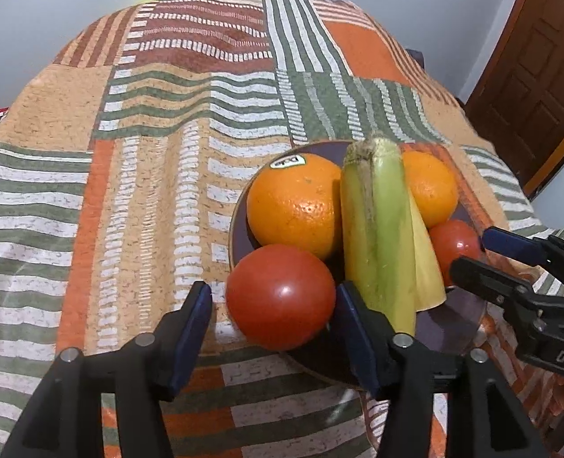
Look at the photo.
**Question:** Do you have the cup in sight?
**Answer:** No.

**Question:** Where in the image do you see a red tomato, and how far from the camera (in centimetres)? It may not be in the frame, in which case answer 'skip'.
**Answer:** (282, 298), 9.9 cm

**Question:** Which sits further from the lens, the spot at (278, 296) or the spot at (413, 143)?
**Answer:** The spot at (413, 143).

